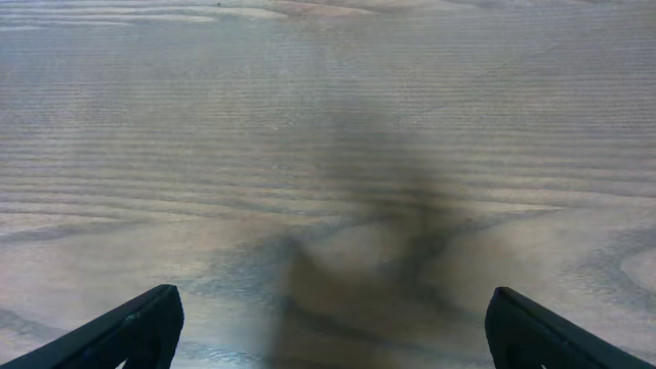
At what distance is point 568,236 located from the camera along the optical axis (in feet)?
0.622

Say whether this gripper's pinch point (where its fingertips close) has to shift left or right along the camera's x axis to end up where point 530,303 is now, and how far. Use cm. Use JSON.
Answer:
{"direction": "right", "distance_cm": 5.0}

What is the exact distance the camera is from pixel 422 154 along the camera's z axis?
0.217 metres

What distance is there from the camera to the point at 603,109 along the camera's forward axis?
8.89 inches

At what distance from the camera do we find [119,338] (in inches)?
2.73

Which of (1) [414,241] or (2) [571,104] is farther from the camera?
(2) [571,104]

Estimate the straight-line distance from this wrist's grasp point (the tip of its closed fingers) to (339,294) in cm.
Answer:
9.1

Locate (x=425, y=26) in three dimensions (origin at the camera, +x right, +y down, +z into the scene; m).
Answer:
(0.077, -0.129, 0.267)

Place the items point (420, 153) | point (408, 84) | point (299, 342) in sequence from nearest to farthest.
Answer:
point (299, 342) → point (420, 153) → point (408, 84)

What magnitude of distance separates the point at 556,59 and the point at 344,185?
0.188 metres

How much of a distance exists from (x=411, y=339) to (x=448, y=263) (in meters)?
0.046

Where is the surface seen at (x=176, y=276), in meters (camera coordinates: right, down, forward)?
(-0.088, 0.052, 0.190)

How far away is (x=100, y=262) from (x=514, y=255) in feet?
0.785

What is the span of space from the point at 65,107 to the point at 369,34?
9.41 inches

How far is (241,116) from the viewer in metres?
0.236

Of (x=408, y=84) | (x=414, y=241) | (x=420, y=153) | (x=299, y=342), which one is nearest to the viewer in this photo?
(x=299, y=342)

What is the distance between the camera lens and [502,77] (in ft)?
0.791

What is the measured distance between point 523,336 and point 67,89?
32.4 cm

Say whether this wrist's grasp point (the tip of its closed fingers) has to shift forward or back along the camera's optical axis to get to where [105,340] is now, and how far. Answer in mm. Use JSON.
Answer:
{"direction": "back", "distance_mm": 30}

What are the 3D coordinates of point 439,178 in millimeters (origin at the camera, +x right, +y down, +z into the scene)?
(68, -4, 209)

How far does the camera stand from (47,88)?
0.255m

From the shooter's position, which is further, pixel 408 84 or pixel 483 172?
pixel 408 84

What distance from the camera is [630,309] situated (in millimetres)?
172

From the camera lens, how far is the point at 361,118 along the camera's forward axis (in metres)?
0.231

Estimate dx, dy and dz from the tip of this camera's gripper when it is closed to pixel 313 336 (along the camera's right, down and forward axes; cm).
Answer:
(-0.8, 4.5, 7.8)

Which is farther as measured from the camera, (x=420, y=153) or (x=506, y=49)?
(x=506, y=49)

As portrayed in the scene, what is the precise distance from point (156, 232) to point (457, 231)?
18.0 cm
